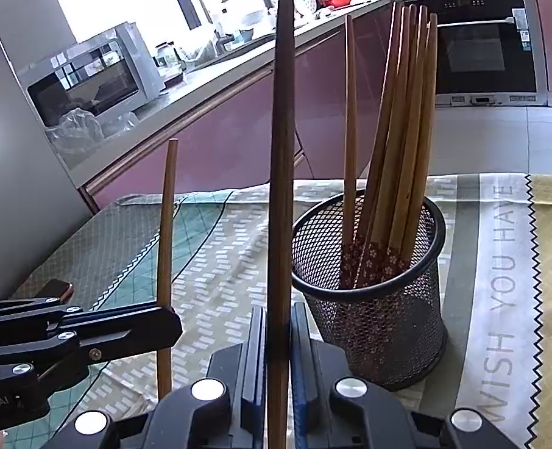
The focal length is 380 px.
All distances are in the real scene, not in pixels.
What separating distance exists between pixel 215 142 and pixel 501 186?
80.6 cm

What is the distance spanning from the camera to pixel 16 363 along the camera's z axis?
10.8 cm

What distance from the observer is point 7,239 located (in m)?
0.509

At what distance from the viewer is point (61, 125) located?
2.182 ft

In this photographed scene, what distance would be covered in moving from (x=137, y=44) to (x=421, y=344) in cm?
105.8

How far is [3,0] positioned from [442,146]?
2.143 metres

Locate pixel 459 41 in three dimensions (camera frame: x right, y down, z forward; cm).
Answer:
(112.5, -112.1, 189.5)

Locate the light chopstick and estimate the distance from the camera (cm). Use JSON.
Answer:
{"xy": [167, 231], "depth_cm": 18.4}

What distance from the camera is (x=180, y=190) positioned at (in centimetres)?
91.3

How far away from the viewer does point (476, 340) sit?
0.706ft

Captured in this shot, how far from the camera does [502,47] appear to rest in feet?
5.740

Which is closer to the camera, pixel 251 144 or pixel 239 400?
pixel 239 400

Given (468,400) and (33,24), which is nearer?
(468,400)

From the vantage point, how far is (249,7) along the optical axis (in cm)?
206.5

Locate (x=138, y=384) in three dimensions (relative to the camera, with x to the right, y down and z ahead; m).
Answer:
(-0.119, 0.138, 0.287)

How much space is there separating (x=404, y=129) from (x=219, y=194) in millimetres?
326

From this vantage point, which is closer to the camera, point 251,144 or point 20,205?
point 20,205

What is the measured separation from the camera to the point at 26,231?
0.537 m

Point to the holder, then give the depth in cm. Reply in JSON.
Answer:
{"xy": [418, 341], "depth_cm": 19.1}
